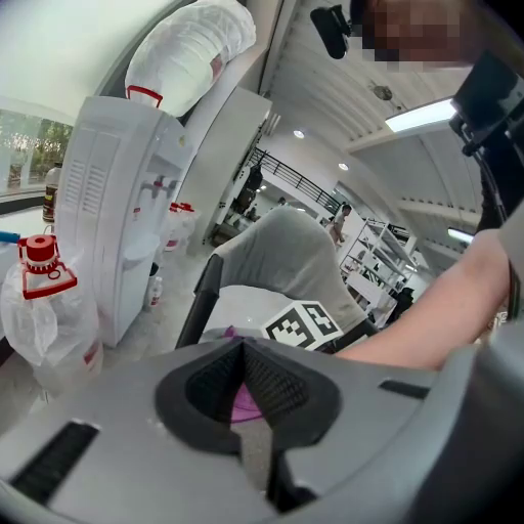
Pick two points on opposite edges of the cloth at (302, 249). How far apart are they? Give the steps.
Real span ≈ 27.0 cm
Edge pixels: (286, 295), (313, 220)
Span in the image = √((313 - 286)² + (295 - 220)²) = 80 px
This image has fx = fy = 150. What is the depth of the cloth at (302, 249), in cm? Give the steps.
Depth = focal length · real span / span in the image = 150 · 27.0 / 80 = 50.6 cm
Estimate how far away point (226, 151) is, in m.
1.308
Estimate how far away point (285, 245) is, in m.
0.469
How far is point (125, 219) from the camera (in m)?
0.319
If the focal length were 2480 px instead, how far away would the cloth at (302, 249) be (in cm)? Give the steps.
Depth = focal length · real span / span in the image = 2480 · 27.0 / 80 = 837.0 cm
